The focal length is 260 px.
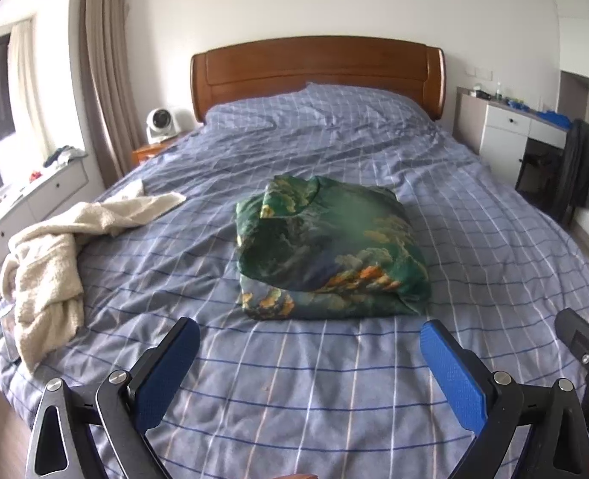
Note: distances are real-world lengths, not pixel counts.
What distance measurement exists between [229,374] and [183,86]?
2090 mm

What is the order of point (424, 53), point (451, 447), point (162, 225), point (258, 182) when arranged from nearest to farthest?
point (451, 447)
point (162, 225)
point (258, 182)
point (424, 53)

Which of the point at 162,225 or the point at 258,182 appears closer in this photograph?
the point at 162,225

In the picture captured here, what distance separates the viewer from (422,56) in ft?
4.171

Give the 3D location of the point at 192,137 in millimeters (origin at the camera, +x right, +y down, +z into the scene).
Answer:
(-582, -573, 1327)

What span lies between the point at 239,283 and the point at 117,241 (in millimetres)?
362

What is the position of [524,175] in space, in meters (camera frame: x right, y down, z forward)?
(1.900, -0.552, 1.507)

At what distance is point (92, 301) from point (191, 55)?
190.7 centimetres

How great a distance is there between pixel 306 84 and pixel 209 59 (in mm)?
714

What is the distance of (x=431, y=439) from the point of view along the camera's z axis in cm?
17.7

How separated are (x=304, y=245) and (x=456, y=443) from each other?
10.79 inches

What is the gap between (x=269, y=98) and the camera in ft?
4.623

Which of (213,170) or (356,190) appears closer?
(356,190)

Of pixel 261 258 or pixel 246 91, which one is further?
pixel 246 91

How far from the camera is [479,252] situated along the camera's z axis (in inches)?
15.79

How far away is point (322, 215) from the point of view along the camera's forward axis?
1.102ft

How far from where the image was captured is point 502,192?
0.619 meters

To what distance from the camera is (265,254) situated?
0.875 feet

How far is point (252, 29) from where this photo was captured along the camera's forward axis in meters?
1.377

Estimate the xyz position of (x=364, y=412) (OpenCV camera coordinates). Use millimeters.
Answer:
(69, 175, 217)

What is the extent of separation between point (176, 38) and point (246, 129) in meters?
1.178

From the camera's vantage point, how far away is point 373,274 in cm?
26.8

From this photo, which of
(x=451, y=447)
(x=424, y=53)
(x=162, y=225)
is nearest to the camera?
(x=451, y=447)
